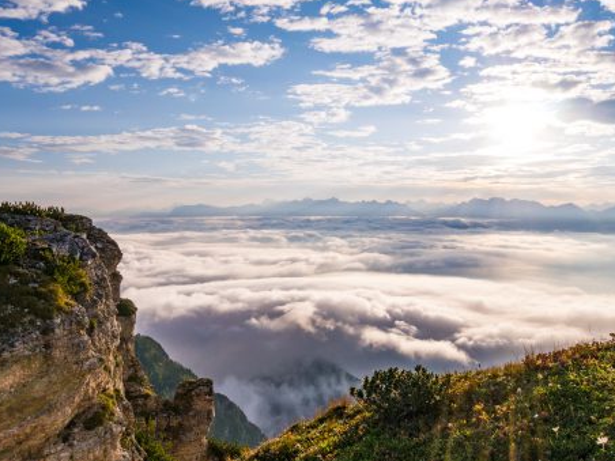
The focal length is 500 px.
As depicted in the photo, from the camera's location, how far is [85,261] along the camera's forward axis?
883 inches

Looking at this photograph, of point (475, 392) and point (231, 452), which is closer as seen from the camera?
point (475, 392)

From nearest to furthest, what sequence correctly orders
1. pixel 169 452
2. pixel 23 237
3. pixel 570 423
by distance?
pixel 570 423 < pixel 23 237 < pixel 169 452

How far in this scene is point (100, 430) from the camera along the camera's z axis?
1869cm

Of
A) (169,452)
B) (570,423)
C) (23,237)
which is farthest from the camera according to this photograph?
(169,452)

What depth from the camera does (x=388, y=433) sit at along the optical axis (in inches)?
506

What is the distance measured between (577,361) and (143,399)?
948 inches

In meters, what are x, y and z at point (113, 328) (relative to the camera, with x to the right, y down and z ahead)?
(-8.84, 4.49, 23.15)

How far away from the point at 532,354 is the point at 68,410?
1577 cm

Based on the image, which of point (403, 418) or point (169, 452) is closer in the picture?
point (403, 418)

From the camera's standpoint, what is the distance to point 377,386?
1455 centimetres

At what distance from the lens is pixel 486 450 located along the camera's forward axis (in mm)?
10753

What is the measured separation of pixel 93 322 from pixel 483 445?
15.9 meters

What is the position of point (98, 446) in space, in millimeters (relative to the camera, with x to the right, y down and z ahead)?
(-7586, 7893, 18452)

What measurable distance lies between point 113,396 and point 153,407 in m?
10.5

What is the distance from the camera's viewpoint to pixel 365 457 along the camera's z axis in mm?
12047

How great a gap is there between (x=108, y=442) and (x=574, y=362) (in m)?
16.4

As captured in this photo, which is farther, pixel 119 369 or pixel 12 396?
pixel 119 369

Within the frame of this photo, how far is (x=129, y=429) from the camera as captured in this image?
2145 cm

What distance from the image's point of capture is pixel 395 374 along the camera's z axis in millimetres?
14751

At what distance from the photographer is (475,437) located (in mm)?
11342

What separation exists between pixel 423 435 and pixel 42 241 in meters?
17.7

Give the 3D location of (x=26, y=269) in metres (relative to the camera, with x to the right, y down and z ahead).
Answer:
(-10.52, 1.48, 19.15)
